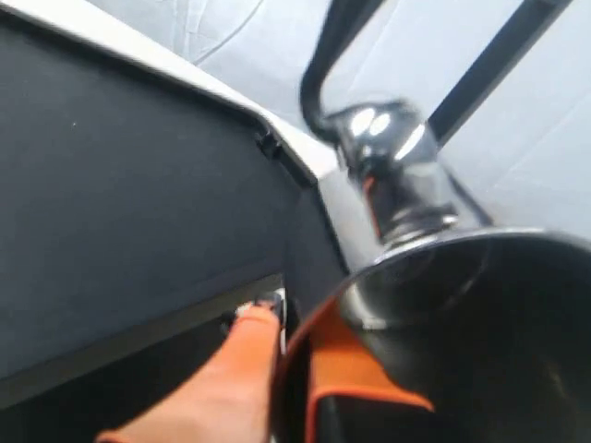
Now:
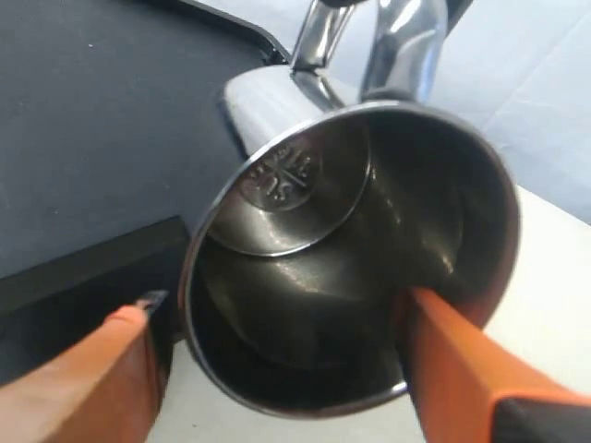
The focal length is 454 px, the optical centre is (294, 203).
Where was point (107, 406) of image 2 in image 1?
on the gripper
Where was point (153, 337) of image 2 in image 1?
on the gripper
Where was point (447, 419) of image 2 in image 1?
on the gripper
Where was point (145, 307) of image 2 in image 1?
on the gripper
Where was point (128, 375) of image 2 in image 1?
on the gripper
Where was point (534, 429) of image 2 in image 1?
on the gripper
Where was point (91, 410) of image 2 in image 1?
on the gripper
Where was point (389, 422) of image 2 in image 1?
out of view
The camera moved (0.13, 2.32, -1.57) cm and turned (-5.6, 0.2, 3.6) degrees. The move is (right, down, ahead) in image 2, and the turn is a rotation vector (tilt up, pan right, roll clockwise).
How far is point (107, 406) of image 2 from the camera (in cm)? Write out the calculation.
Match in image 1: it moves with the camera, so can't triangulate
Depth ≈ 7.3 cm
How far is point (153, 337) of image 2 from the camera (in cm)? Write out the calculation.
Match in image 1: it moves with the camera, so can't triangulate
Depth ≈ 9.5 cm
